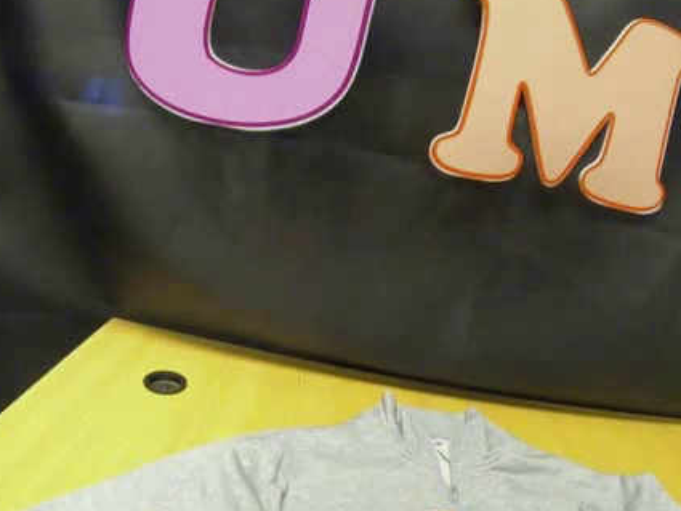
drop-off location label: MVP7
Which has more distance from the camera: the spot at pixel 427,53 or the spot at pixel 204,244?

The spot at pixel 204,244.

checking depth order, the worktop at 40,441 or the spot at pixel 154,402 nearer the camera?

The worktop at 40,441.

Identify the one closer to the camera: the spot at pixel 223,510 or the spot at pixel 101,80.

The spot at pixel 223,510.

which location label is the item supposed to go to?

it should go to MVP7.

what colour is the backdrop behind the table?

the backdrop is black.

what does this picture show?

it shows a grey zip-neck top lying on a yellow table in front of a black backdrop with large letters.

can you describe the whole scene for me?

a light grey top with a zip collar is laid out on a yellow wooden table that has a round black-rimmed hole in it. behind the table is a black backdrop with big colourful letters on it, one purple and one peach with an orange outline.

